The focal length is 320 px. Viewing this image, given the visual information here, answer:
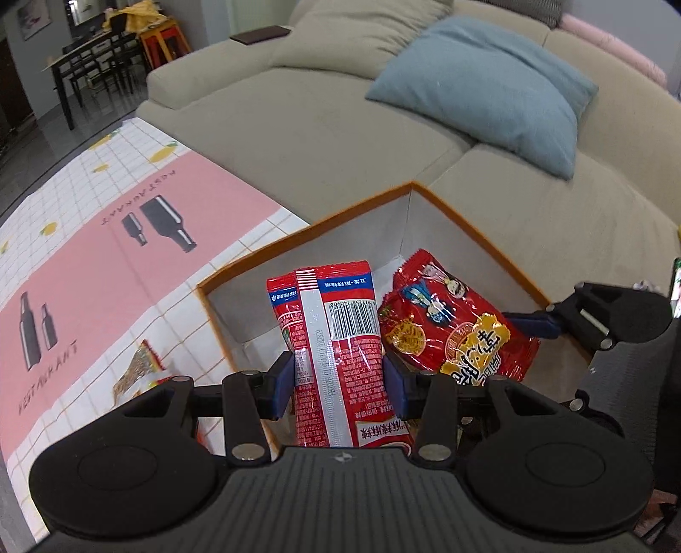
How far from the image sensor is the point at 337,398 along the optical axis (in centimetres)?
13.3

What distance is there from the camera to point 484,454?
56mm

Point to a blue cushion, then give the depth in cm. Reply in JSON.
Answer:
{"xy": [490, 89], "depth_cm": 45.0}

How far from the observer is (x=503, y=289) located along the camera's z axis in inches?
9.72

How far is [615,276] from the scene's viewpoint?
331 millimetres

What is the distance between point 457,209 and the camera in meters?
0.418

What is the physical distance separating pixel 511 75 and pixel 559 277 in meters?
0.414

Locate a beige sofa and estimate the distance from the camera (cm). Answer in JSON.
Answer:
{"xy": [324, 110], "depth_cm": 58.1}

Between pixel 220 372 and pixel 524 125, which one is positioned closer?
pixel 220 372

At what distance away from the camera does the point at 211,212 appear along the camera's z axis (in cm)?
43.0

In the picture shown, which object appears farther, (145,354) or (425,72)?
(425,72)

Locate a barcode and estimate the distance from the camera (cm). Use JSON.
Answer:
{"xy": [354, 317], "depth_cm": 15.1}

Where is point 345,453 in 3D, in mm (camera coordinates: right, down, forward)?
(1, 36, 62)

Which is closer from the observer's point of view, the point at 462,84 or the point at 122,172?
the point at 462,84

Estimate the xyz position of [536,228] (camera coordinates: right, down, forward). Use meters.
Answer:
(0.275, -0.080, 0.386)

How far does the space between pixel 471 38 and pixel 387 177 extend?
0.470 m

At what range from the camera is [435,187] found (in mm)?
447

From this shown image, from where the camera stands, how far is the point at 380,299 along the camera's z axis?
33.9 cm

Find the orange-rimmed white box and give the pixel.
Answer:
[460,212]

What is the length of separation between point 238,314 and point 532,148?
1.696 feet

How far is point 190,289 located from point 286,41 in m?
0.826
